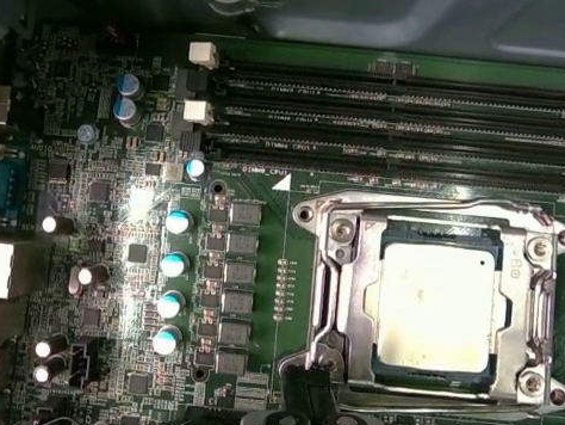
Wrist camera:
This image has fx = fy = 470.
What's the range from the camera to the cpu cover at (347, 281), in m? 0.166 meters
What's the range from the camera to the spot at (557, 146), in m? 0.175 meters
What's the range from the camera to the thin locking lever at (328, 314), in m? 0.166 meters
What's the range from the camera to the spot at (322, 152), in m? 0.172 meters
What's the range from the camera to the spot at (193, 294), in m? 0.168 meters
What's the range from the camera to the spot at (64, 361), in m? 0.160 meters
